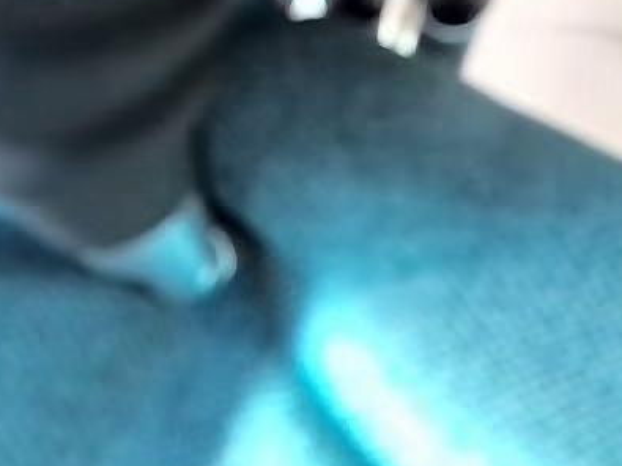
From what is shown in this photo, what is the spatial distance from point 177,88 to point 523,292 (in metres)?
0.06

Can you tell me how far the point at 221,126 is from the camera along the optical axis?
8.5 centimetres

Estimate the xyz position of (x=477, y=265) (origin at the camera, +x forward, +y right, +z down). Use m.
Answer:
(0.075, 0.025, 0.005)

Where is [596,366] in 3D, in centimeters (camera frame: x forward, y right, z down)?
(7.0, 3.9, 1.8)

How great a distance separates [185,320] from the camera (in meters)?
0.09

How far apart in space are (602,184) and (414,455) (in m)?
0.05

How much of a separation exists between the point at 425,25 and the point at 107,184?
0.226 ft

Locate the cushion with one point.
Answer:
[468, 325]

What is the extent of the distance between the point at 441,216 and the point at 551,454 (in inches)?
1.40

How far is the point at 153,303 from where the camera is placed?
8.9cm

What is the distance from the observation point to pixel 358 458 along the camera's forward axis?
0.08 meters

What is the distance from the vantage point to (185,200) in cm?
8.3

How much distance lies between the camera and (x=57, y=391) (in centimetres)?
8.4

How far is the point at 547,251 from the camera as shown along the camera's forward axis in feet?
0.24

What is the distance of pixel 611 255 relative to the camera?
0.240 ft
